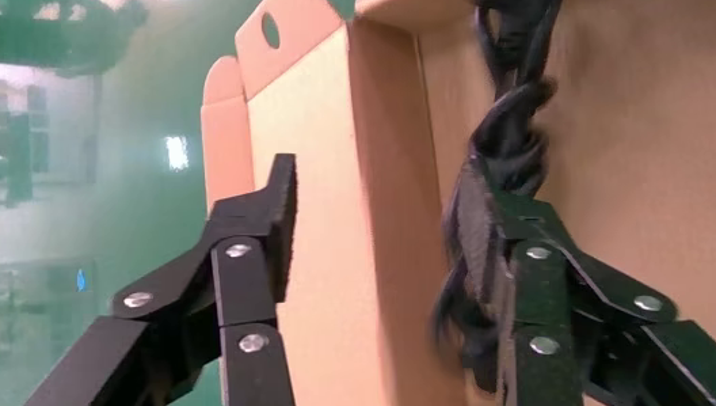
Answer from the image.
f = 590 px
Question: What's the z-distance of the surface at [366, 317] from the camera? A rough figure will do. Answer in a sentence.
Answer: I'd estimate 12 inches.

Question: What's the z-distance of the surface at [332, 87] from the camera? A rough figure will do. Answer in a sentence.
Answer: I'd estimate 12 inches.

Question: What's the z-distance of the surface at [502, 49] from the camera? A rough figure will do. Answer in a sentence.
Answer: I'd estimate 10 inches.

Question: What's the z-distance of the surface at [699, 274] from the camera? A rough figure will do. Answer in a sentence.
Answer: I'd estimate 9 inches.

